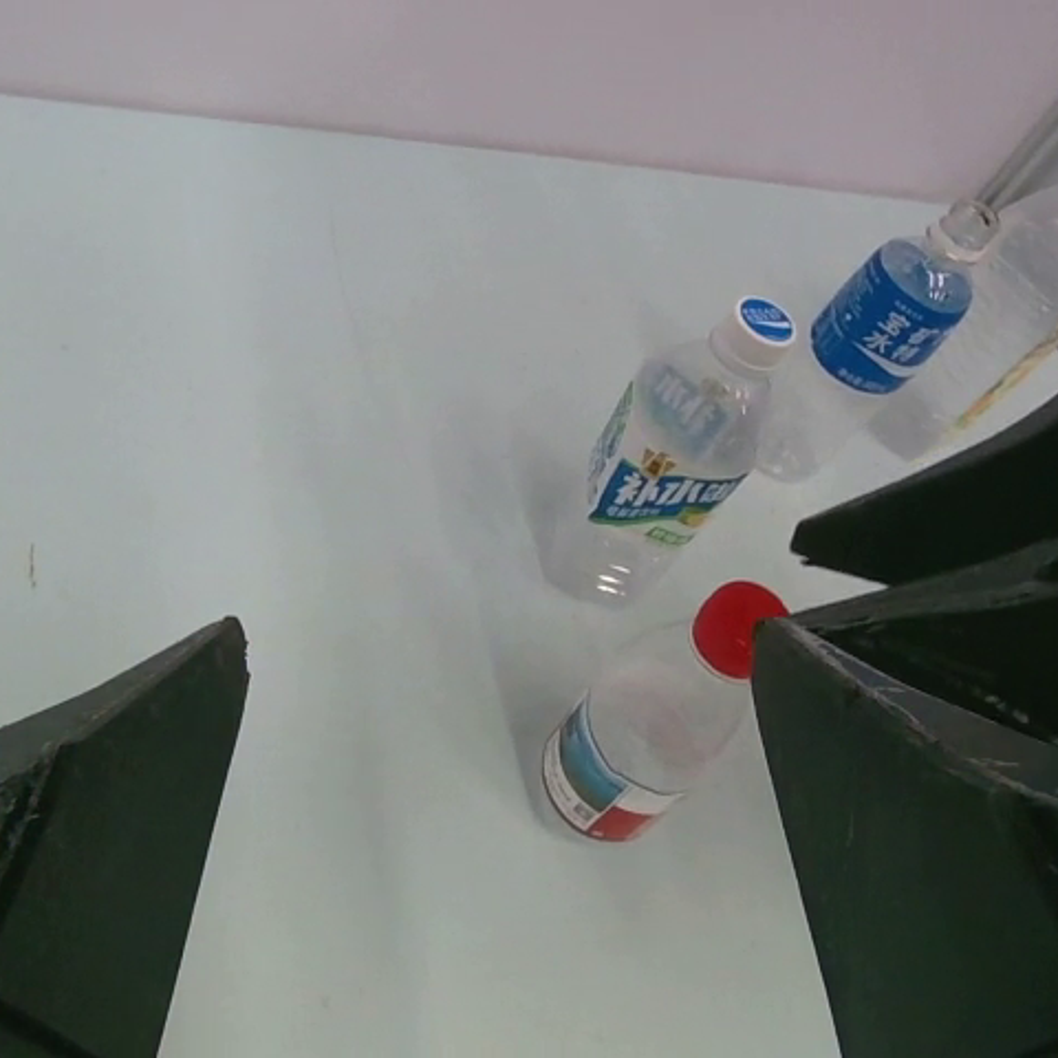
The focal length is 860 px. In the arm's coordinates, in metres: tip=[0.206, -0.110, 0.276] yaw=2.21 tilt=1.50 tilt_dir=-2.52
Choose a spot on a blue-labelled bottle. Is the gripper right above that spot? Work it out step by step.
Blue-labelled bottle: at (900, 307)
Where the gripper would land: (334, 934)
Error right in the picture ≈ 0.260 m
Error up in the picture ≈ 0.306 m
Picture right, in the arm's axes = (cos(yaw), sin(yaw)) = (cos(2.21), sin(2.21)) = (-0.597, 0.803)
Picture up, in the arm's axes = (-sin(yaw), cos(yaw)) = (-0.803, -0.597)
Move = error right * picture right + error up * picture up = 0.260 * (-0.597, 0.803) + 0.306 * (-0.803, -0.597) = (-0.401, 0.026) m
Goal = tip + move = (0.206, -0.110) + (-0.401, 0.026) = (-0.195, -0.084) m
Length of the move = sqrt((-0.401)^2 + 0.026^2) = 0.402 m
Lined up (within 0.02 m)? 0.402 >= 0.02, so no
